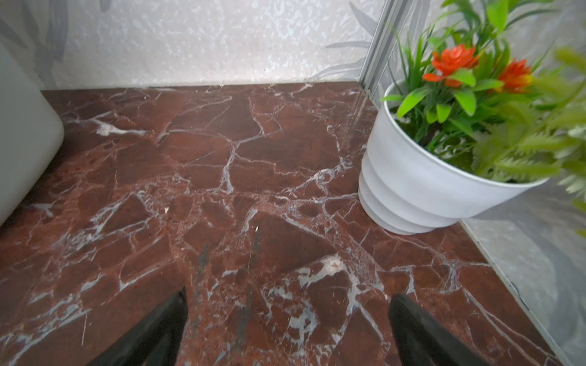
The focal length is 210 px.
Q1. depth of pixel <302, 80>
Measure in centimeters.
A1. Roughly 44.9 cm

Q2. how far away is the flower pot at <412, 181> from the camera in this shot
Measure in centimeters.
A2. Roughly 16.3 cm

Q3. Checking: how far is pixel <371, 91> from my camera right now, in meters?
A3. Roughly 0.465 m

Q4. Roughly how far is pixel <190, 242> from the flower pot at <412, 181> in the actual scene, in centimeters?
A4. Roughly 21.1 cm

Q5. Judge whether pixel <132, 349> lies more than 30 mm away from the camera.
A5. Yes

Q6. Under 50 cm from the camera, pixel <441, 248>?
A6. Yes

